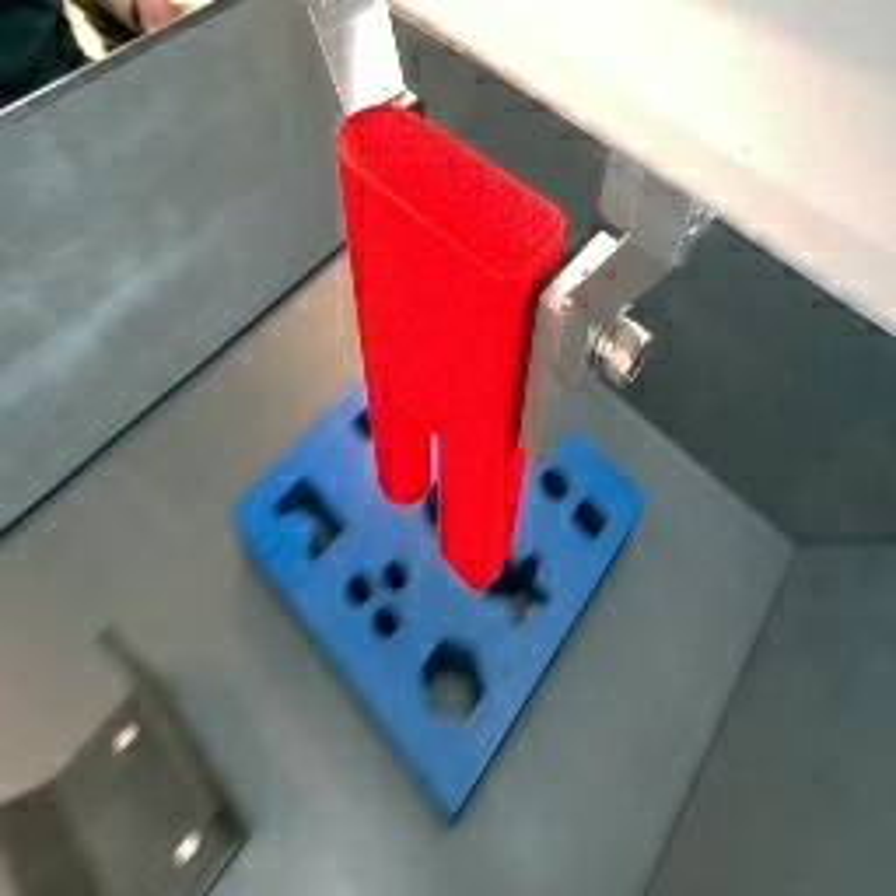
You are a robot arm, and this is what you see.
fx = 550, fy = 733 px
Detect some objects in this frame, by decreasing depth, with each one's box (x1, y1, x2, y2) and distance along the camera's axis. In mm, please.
1. blue board with holes: [234, 385, 644, 819], 404 mm
2. metal bracket: [0, 630, 245, 896], 362 mm

